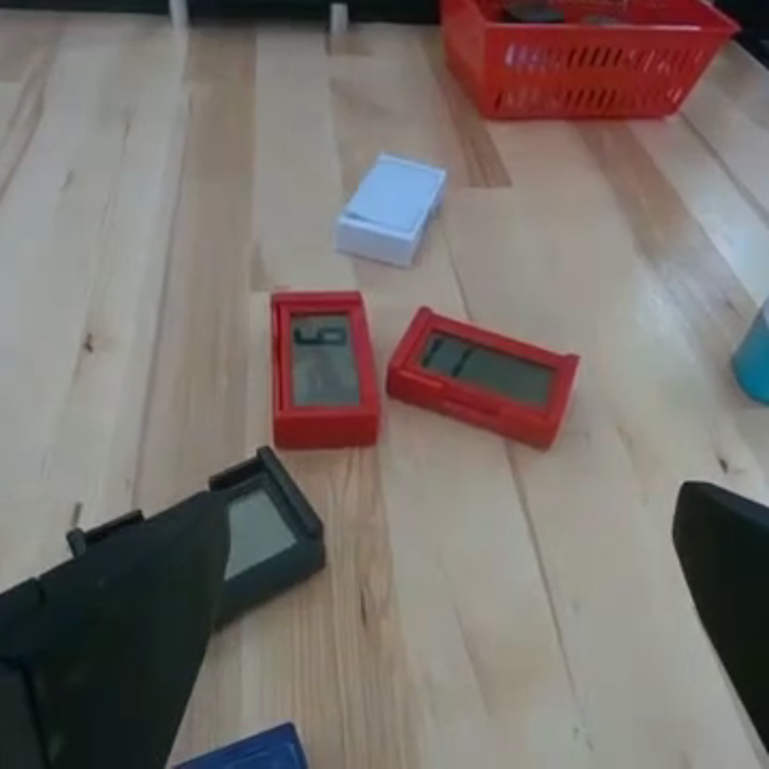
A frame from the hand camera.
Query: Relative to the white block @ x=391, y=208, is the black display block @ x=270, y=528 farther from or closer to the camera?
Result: Closer
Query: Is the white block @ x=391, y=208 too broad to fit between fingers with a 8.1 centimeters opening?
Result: No
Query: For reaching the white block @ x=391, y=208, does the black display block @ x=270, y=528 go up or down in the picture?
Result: Up
